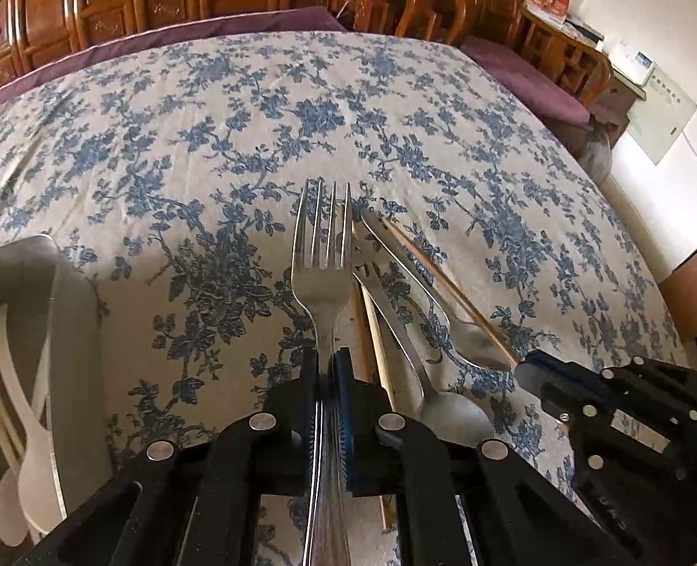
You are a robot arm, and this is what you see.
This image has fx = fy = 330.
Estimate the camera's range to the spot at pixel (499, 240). The spot at pixel (499, 240) sits about 0.249 m away.
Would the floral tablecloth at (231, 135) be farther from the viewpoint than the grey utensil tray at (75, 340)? yes
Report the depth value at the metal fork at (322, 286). Its depth is about 0.147 m.
